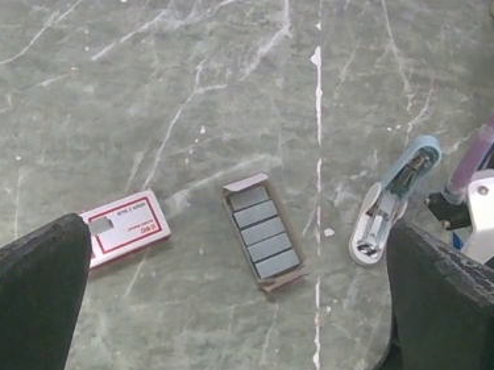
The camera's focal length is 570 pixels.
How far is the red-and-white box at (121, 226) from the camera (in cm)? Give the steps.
Actual size ≈ 3.7 cm
Opposite edges: (112, 201), (131, 252)
Size in pixels = sqrt((131 - 112)^2 + (252 - 201)^2) = 54 px
Distance = focal length * actual size / size in pixels = 570 * 3.7 / 54 = 39.1 cm
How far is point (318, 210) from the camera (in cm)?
46.0
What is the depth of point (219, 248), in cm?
41.9
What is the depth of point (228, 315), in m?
0.402
